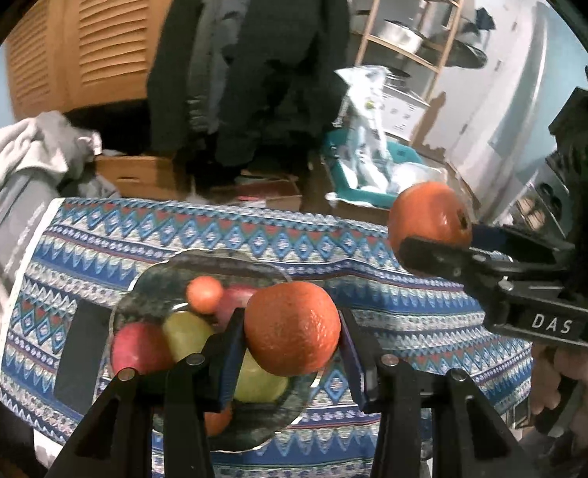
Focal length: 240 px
[INFO] the small orange fruit at column 204, row 294 depth: 10.5in
[INFO] Euclidean distance the yellow-green fruit at column 185, row 332 to point column 136, row 158: 26.8in
[INFO] camera proximity the red apple at column 138, row 350 vs the teal bin at column 371, row 175: The red apple
[INFO] depth reading for the blue patterned tablecloth at column 371, row 262: 14.7in
